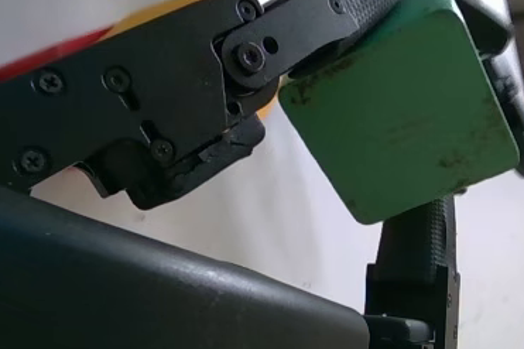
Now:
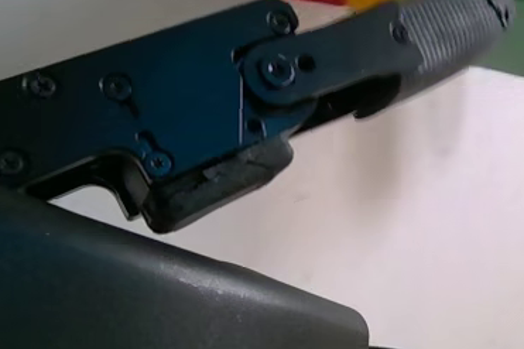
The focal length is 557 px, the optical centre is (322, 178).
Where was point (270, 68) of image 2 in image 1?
moved
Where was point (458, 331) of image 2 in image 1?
out of view
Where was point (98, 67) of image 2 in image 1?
on the gripper
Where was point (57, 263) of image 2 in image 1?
on the gripper
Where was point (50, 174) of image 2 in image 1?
on the gripper
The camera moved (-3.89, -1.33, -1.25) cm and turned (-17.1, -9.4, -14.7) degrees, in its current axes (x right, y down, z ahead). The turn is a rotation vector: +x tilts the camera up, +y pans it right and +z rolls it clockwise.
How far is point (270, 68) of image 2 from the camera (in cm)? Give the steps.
Same point in image 1: it moved, so can't triangulate
Depth ≈ 8.7 cm
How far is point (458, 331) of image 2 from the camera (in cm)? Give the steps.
Same point in image 1: out of view, so can't triangulate
Depth ≈ 49.7 cm
